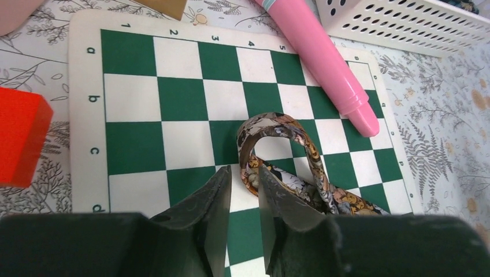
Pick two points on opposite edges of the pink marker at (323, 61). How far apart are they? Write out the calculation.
Physical size ≈ 3.2 cm
Edge pixels: (310, 71), (337, 51)
Size in pixels = √((337 - 310)² + (71 - 51)²) = 34 px
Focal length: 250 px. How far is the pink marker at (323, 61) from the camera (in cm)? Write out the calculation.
Distance = focal length · physical size / size in pixels = 250 · 3.2 / 34 = 23.5 cm
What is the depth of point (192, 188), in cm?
18.3
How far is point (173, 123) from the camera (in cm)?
19.0
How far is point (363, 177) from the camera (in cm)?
25.9
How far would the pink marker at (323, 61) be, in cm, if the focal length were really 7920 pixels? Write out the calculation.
Distance = focal length · physical size / size in pixels = 7920 · 3.2 / 34 = 745.4 cm
